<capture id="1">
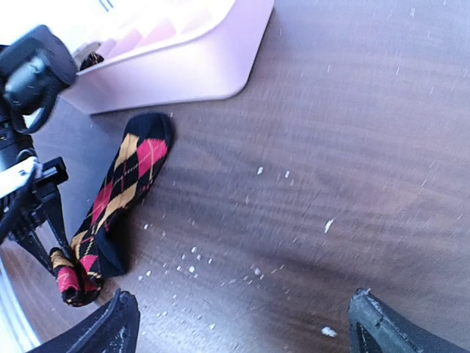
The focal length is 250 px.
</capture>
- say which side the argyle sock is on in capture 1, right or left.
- Left.
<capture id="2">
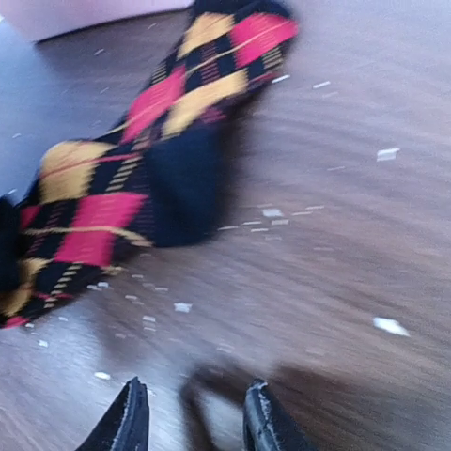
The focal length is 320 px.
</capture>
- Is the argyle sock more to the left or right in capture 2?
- Left.
